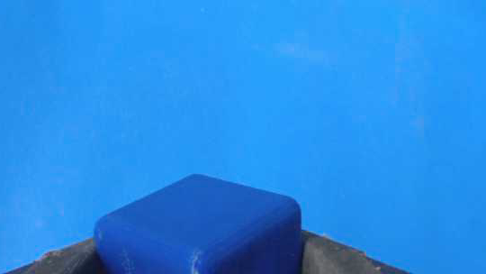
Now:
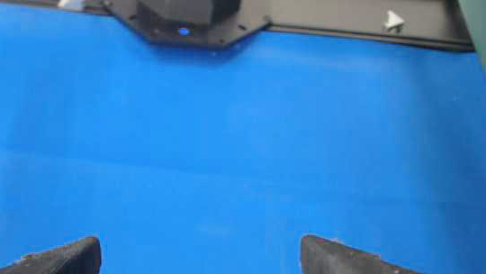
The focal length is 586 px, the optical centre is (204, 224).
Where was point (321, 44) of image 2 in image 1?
out of view
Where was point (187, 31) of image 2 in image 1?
out of view
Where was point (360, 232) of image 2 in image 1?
out of view
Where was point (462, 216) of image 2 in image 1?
out of view
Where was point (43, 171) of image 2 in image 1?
out of view
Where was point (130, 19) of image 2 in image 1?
out of view
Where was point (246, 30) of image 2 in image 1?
out of view
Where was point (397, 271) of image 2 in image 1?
on the gripper
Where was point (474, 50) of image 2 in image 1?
out of view
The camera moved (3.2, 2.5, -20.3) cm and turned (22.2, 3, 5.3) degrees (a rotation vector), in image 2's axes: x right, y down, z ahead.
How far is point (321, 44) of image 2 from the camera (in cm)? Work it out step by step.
In image 1: out of view, so can't triangulate
Depth ≈ 69.7 cm
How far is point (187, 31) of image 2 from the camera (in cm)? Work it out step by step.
In image 1: out of view, so can't triangulate
Depth ≈ 66.1 cm
